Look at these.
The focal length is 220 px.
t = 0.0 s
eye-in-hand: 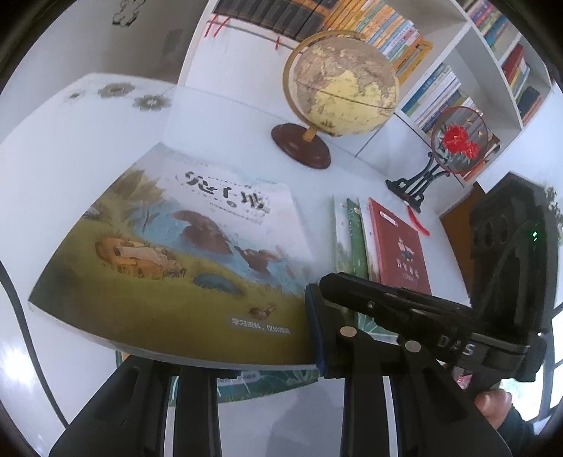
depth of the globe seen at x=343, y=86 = 0.241 m
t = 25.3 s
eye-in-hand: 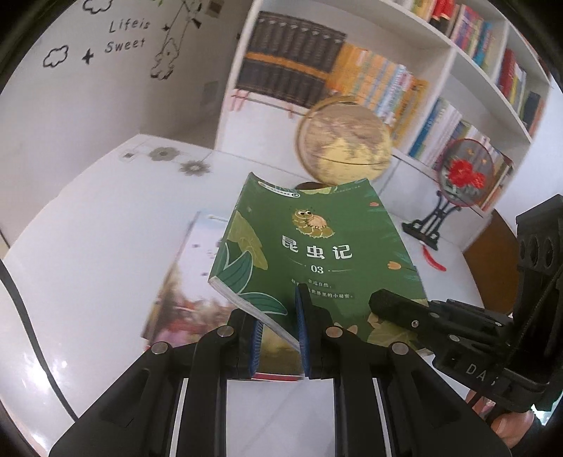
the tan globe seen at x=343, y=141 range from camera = 0.338 m
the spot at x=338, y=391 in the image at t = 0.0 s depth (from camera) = 0.180 m
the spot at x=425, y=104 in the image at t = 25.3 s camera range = 0.394 m
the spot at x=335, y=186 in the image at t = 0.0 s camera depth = 0.398 m
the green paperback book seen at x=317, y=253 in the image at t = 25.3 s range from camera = 0.178 m
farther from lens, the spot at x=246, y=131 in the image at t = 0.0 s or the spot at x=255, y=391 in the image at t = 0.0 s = the spot at x=246, y=131 in the image at t = 0.0 s
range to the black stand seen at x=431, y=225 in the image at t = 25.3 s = 0.544 m
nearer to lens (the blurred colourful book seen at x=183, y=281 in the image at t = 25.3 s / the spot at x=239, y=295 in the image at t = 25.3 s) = the spot at x=239, y=295 in the image at t = 25.3 s
